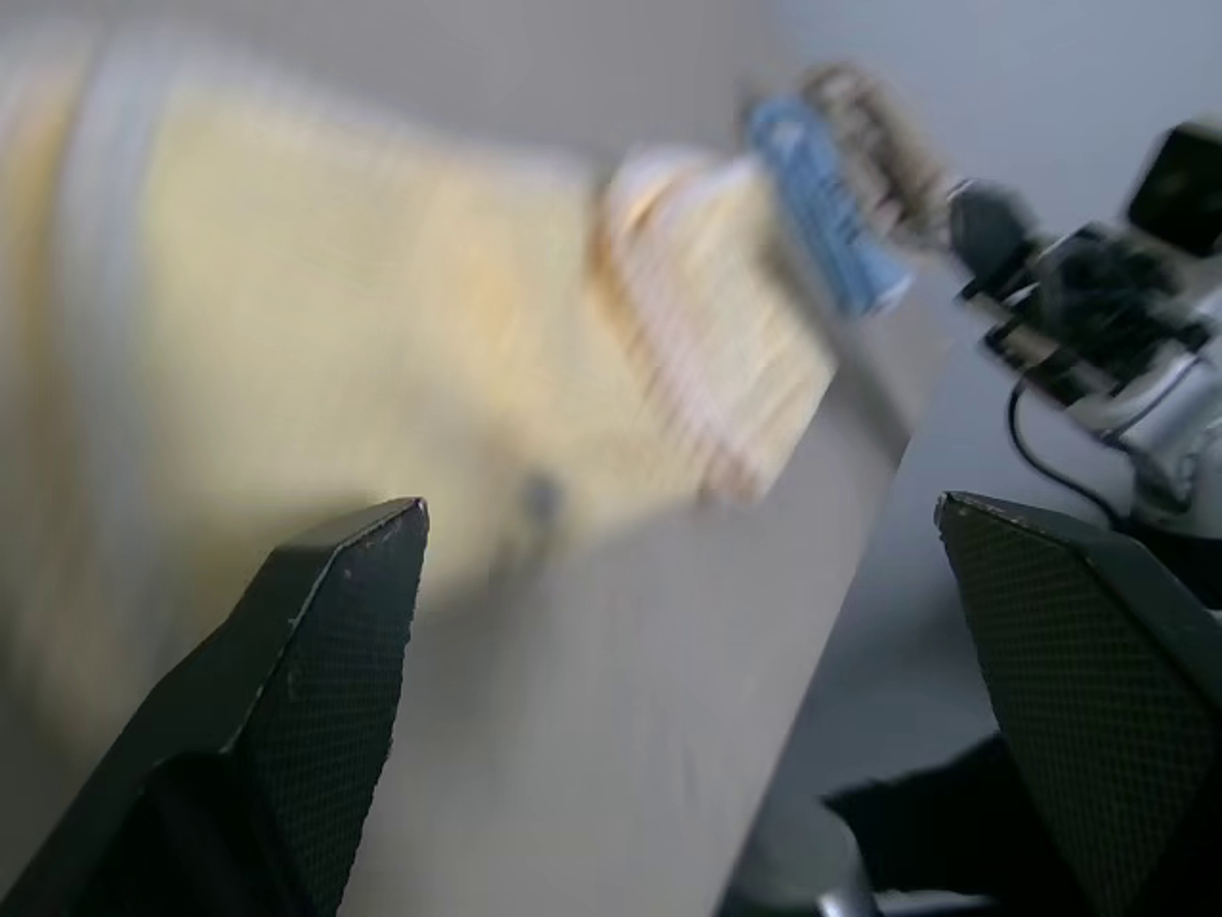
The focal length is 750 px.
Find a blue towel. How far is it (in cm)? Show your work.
Pixel: (867, 277)
Opposite edges: (764, 102), (881, 308)
Apparent span = √((881 − 764)² + (308 − 102)²) = 237 px
Physical span ≈ 15.9 cm
Depth = focal length × physical span ÷ apparent span = 750 × 15.9 ÷ 237 = 50.3 cm
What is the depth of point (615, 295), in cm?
23.3
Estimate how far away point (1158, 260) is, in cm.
27.8
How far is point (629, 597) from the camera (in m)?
0.194
